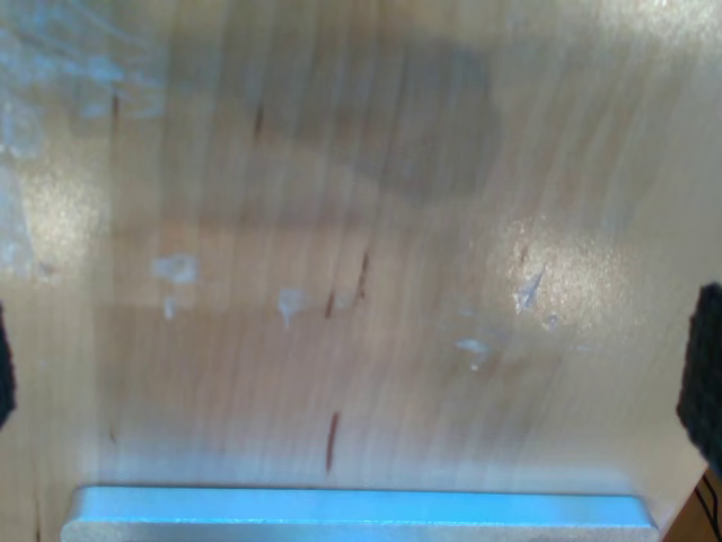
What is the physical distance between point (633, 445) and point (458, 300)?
0.058 m

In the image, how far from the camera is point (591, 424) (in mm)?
145

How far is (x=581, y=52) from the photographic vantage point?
104 mm

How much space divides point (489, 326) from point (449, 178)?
0.032m

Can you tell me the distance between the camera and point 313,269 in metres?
0.118

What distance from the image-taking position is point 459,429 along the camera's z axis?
14.1cm

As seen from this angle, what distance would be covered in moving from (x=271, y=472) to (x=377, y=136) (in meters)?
0.075

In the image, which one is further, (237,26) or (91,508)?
(91,508)

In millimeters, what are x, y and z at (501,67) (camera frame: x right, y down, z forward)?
(20, -30, 103)

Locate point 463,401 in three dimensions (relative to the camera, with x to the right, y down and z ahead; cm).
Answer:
(1.9, 2.7, 13.7)

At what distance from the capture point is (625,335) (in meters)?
0.133

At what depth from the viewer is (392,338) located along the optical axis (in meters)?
0.127

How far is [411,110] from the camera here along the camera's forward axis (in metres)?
0.105

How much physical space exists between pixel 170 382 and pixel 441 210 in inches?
2.32

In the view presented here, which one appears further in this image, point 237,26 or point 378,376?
point 378,376

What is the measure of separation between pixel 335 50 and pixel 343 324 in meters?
0.049

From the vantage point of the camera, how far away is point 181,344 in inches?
4.85

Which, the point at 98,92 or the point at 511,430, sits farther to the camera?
the point at 511,430

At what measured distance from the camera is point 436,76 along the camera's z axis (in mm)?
103

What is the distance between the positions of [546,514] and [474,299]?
0.186ft

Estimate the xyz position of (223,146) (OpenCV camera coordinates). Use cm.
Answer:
(-2.2, -1.9, 10.5)
